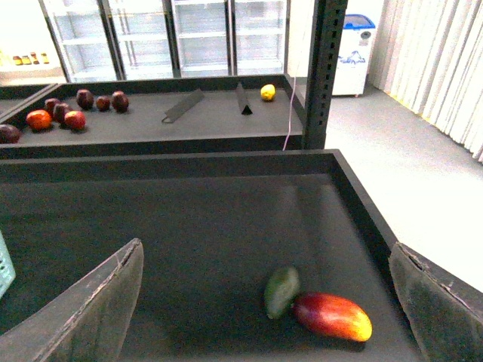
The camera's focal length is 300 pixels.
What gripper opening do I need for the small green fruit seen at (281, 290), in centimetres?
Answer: Probably around 5.1cm.
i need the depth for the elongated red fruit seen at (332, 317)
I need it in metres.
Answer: Its depth is about 0.459m.
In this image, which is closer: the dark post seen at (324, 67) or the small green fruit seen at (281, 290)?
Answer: The closer one is the small green fruit.
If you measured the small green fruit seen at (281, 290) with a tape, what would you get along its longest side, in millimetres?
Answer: Around 95mm, longest side.
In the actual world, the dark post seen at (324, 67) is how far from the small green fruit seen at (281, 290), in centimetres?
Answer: About 56.1cm.
